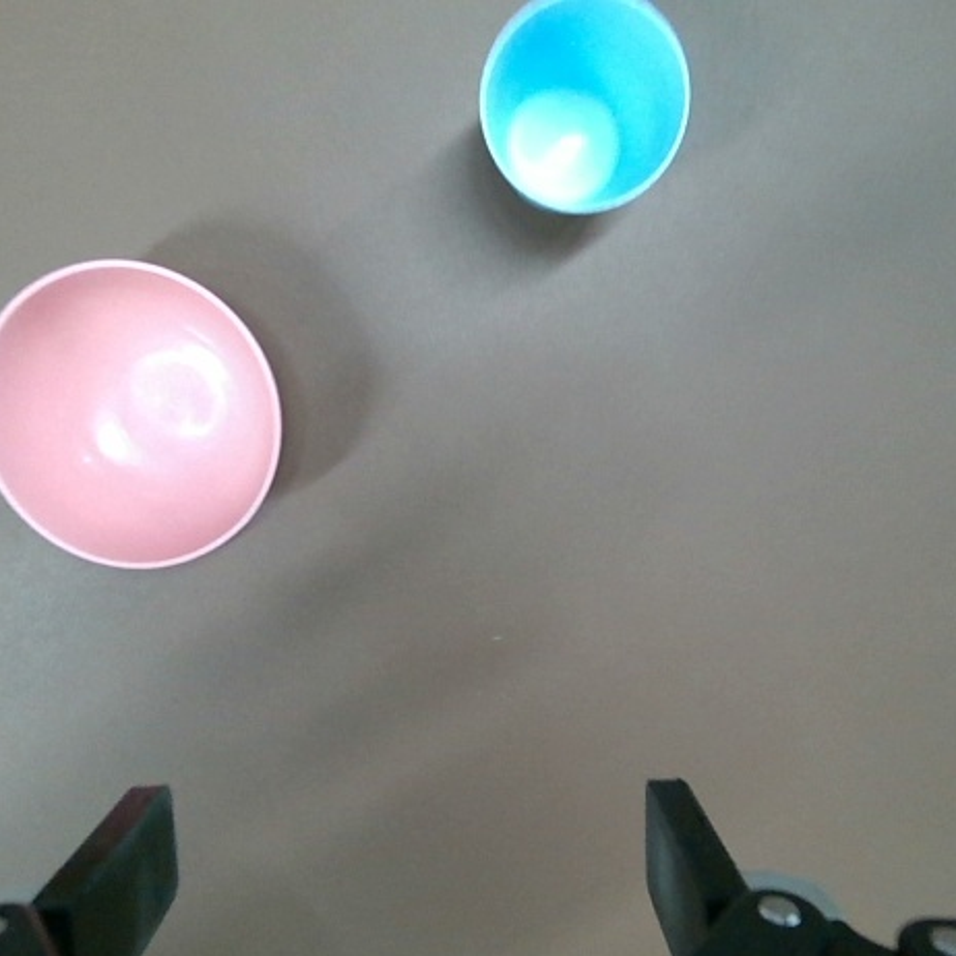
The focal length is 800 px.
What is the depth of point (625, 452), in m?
0.40
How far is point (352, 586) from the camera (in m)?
0.42
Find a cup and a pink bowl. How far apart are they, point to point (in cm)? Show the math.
Cup: pixel (584, 104), depth ≈ 35.5 cm
Pink bowl: pixel (129, 410), depth ≈ 38.9 cm
Gap in the image plane ≈ 25.4 cm
Depth gap = 38.9 - 35.5 = 3.4 cm
Distance = √(gap in the image plane² + depth gap²) = √(25.4² + 3.4²) = 25.6 cm
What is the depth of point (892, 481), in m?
0.40
